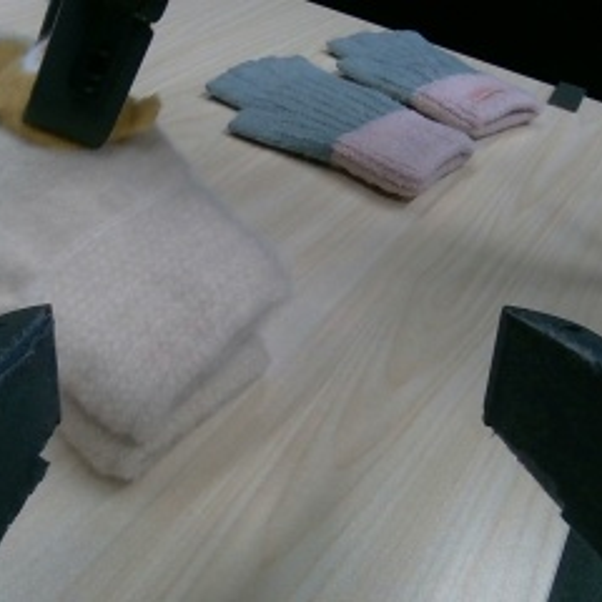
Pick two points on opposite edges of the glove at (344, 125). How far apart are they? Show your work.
Actual span ≈ 15.8 cm
Edge pixels: (218, 77), (455, 167)
Apparent span = √((455 − 218)² + (167 − 77)²) = 254 px
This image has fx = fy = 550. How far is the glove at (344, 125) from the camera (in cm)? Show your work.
Distance from the camera = focal length × actual span ÷ apparent span = 550 × 15.8 ÷ 254 = 34.2 cm
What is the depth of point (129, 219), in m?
0.162
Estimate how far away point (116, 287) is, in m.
0.156
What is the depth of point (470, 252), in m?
0.263
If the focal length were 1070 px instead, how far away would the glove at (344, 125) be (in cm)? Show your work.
Distance from the camera = focal length × actual span ÷ apparent span = 1070 × 15.8 ÷ 254 = 66.6 cm
